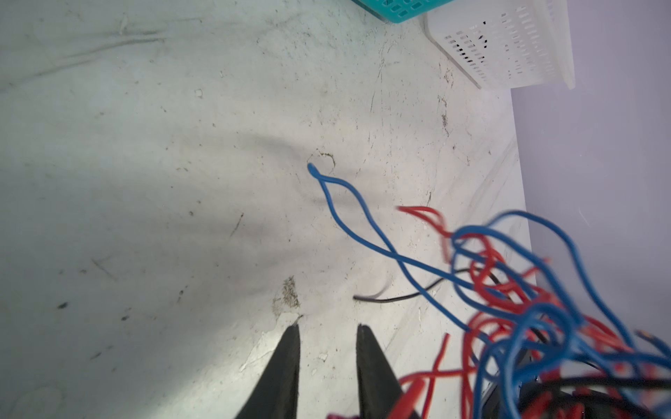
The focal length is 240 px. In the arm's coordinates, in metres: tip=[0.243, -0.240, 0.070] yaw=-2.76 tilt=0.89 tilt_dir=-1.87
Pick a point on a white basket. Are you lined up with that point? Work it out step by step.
White basket: pixel (506, 39)
Spot straight below the gripper: (269, 316)
Error right in the picture ≈ 0.234 m
Error up in the picture ≈ 0.253 m
Picture right, in the arm's axes = (cos(yaw), sin(yaw)) = (cos(-2.76), sin(-2.76)) = (-0.928, -0.372)
Picture up, in the arm's axes = (-sin(yaw), cos(yaw)) = (0.372, -0.928)
Move = error right × picture right + error up × picture up = 0.234 × (-0.928, -0.372) + 0.253 × (0.372, -0.928) = (-0.123, -0.322) m
Goal = tip + move = (0.243, -0.240) + (-0.123, -0.322) = (0.120, -0.562) m
Distance to move = √((-0.123)² + (-0.322)²) = 0.345 m
Lined up (within 0.02 m)? 0.345 ≥ 0.02, so no
